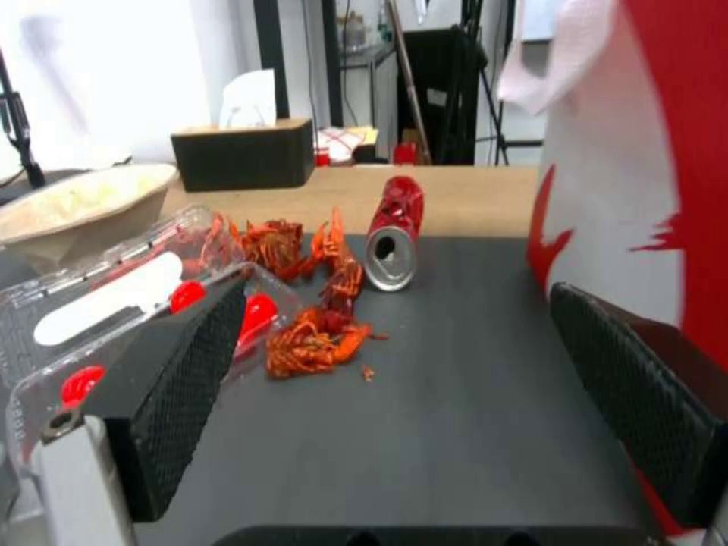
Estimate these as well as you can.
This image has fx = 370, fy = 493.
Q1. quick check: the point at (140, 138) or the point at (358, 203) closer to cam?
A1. The point at (358, 203).

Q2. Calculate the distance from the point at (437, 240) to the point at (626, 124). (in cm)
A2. Approximately 27.6 cm.

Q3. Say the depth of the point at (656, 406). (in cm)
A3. Approximately 7.9 cm.

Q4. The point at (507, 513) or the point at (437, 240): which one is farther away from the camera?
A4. The point at (437, 240).

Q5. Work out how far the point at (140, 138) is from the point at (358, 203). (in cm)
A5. Approximately 48.9 cm.

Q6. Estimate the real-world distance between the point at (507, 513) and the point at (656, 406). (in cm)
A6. Approximately 15.7 cm.

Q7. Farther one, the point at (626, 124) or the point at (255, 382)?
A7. The point at (255, 382).

